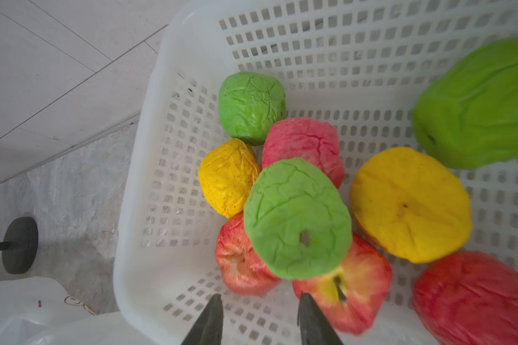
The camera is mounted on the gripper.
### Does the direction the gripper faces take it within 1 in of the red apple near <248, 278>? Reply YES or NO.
NO

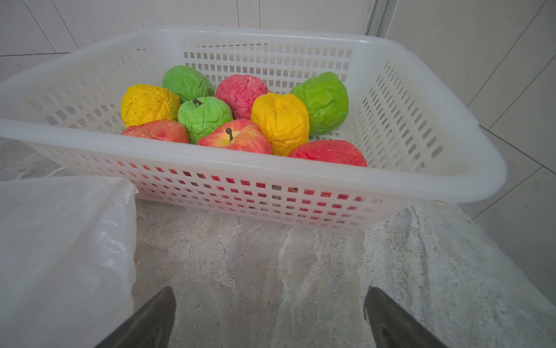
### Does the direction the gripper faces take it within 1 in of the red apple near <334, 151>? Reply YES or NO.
NO

